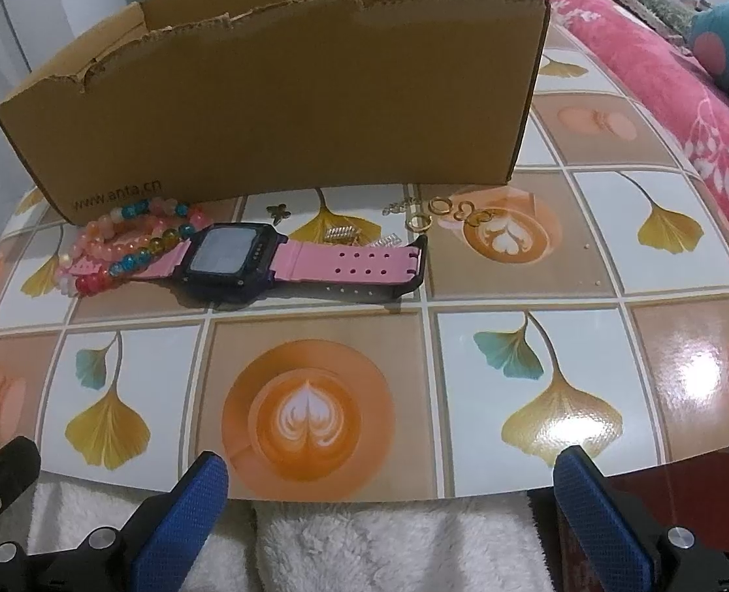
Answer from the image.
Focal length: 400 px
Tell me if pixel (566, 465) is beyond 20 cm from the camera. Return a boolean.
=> False
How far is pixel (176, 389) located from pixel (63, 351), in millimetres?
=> 85
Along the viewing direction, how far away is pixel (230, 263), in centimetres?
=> 17.2
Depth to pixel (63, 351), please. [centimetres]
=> 17.0
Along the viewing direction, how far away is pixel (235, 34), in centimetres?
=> 14.3
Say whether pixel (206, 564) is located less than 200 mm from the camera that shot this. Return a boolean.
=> True
